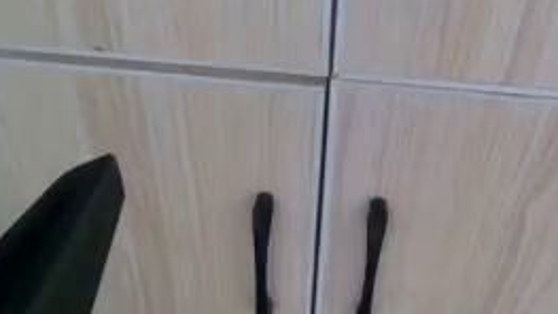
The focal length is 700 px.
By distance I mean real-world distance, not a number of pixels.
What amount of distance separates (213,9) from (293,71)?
0.06 meters

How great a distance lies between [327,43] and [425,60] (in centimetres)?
5.5

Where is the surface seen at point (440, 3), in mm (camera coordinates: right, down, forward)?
(84, -79, 361)

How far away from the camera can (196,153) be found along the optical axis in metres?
0.45

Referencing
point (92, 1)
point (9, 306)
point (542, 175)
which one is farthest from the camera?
point (542, 175)

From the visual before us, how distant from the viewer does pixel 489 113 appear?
408 millimetres

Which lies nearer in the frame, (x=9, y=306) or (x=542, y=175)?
(x=9, y=306)

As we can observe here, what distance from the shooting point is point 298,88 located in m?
0.40

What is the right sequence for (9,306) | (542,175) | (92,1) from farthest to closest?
(542,175) → (92,1) → (9,306)

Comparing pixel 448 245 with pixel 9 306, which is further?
pixel 448 245

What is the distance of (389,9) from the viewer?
36.5cm

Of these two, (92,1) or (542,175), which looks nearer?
(92,1)

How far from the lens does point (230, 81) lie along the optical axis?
0.40m

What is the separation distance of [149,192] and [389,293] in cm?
20.1

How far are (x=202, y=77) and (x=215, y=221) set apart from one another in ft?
0.42

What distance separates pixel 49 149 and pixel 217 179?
0.10 m

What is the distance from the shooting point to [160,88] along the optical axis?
0.41 m

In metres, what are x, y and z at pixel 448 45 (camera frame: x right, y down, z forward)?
(0.093, -0.060, 0.378)

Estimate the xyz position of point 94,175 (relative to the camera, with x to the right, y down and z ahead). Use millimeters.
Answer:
(-29, 3, 116)

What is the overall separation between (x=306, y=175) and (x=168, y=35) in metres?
0.13

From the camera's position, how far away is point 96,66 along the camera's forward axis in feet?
1.32

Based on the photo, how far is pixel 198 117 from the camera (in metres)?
0.42

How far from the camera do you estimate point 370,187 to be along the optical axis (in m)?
0.46
